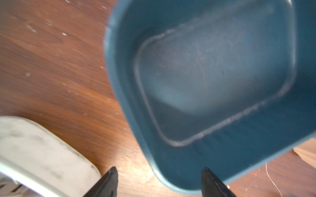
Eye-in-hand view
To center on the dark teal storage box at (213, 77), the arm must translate right.
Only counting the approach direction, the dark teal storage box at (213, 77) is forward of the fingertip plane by 0.09 meters.
